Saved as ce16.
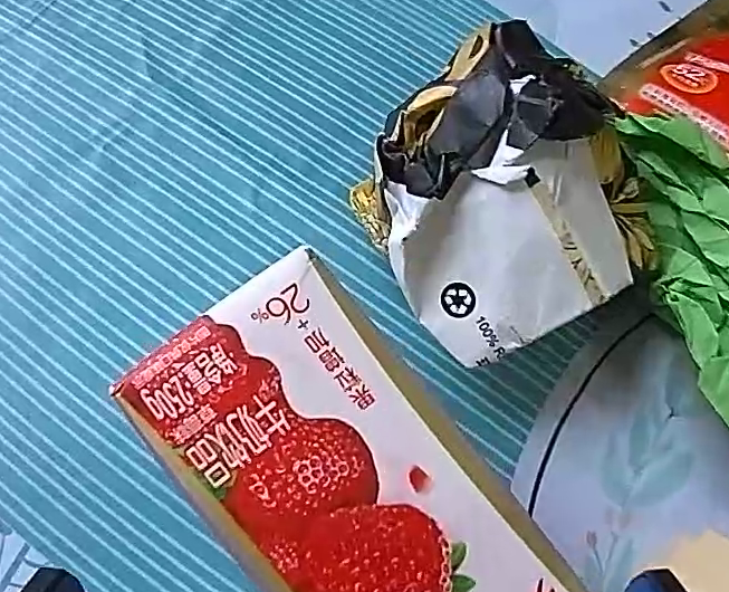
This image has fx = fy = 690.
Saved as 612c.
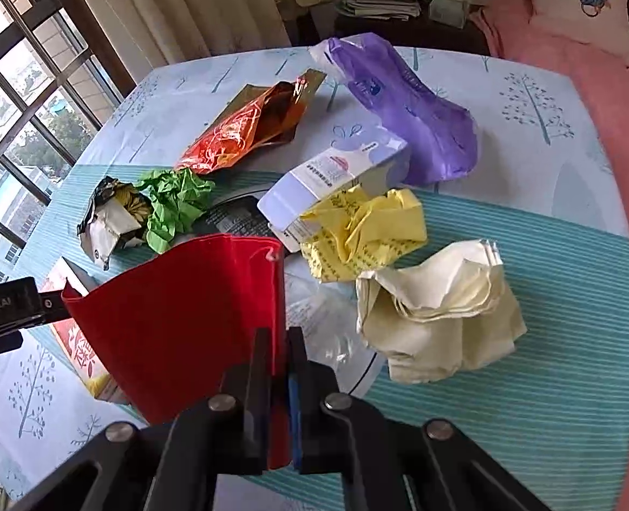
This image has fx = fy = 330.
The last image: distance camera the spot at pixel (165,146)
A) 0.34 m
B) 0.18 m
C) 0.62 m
A

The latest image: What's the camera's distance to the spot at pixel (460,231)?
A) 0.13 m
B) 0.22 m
B

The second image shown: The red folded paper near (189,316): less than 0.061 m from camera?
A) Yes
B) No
B

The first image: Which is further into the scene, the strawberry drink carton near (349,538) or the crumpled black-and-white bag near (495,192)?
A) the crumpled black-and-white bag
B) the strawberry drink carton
A

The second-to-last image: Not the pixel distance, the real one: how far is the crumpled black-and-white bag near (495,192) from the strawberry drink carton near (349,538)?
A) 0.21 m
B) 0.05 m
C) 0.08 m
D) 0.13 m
C

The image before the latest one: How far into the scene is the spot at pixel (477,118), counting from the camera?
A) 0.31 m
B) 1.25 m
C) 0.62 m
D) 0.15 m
D

